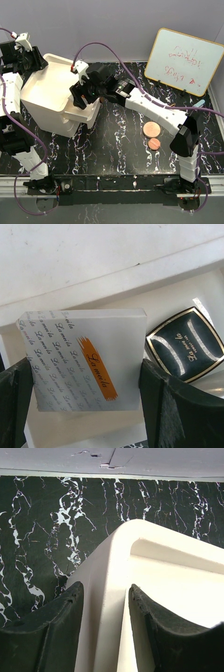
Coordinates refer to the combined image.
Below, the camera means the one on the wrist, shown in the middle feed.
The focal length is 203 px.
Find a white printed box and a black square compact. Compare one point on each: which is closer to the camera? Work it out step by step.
White printed box: at (82, 345), depth ≈ 12.1 cm
Black square compact: at (187, 344), depth ≈ 20.5 cm
Comparison: 12.1 < 20.5
Answer: white printed box
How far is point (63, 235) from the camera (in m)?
0.162
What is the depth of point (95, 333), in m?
0.118
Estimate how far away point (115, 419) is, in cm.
17.9
